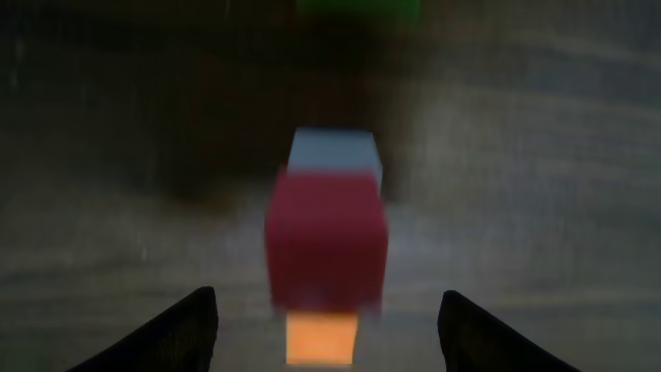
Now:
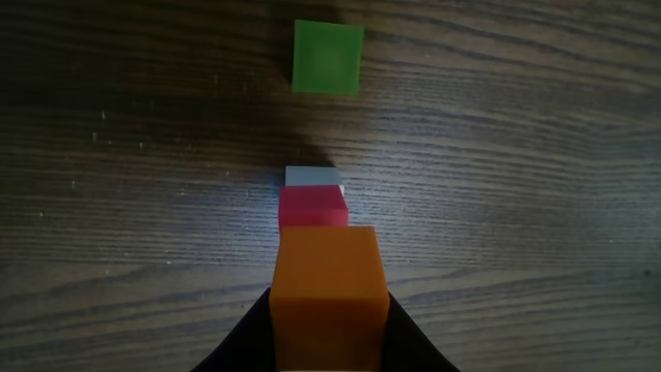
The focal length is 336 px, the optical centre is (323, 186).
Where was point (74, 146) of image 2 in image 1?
out of view
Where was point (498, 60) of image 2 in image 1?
out of view
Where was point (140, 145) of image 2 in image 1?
[82, 86]
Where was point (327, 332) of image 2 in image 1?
moved
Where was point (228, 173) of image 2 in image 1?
[211, 133]
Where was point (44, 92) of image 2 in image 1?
out of view
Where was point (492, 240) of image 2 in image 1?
[589, 249]
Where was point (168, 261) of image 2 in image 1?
[139, 246]
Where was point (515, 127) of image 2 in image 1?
out of view
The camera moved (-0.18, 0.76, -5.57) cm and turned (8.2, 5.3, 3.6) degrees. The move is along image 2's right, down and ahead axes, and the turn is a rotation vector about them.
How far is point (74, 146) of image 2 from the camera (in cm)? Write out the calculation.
Same point in image 1: out of view, so can't triangulate
Depth by eye ≈ 15.4 cm
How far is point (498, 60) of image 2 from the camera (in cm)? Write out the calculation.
Same point in image 1: out of view, so can't triangulate
Depth by eye ≈ 16.0 cm
